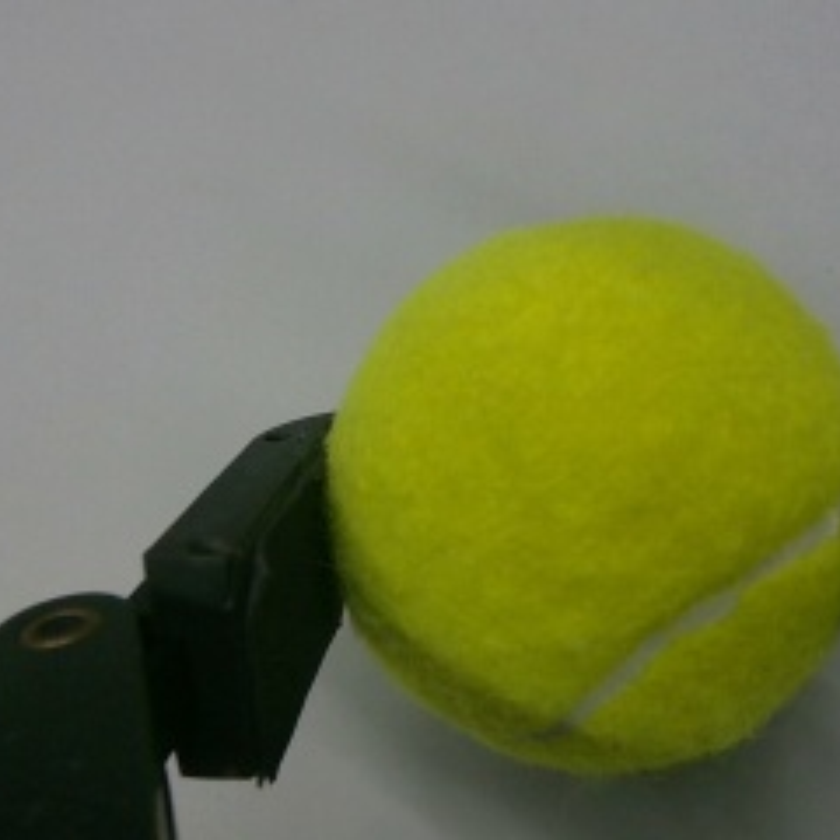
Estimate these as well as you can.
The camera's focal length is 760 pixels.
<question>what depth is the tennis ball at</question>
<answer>Around 71 millimeters</answer>
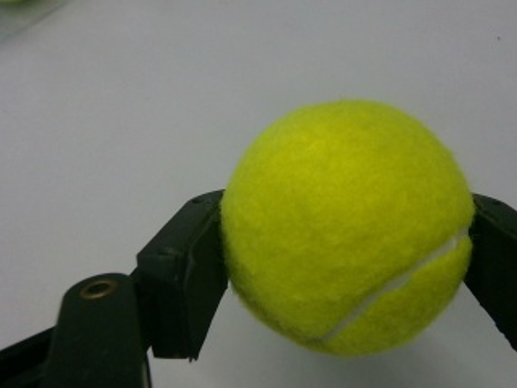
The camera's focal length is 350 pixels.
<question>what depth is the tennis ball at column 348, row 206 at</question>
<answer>Around 71 millimeters</answer>
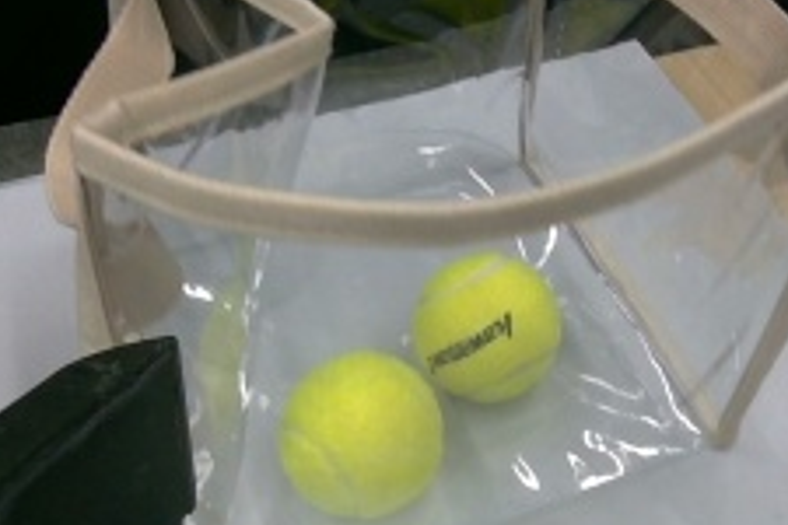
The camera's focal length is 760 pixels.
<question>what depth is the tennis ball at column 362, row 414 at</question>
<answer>Around 289 millimeters</answer>
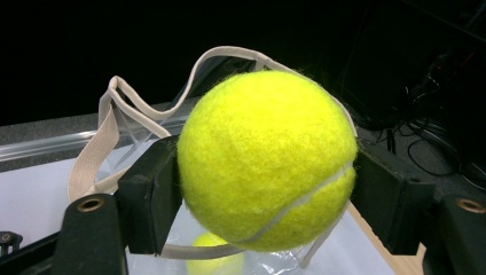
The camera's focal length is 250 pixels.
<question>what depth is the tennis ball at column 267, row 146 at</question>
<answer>Around 70 millimeters</answer>
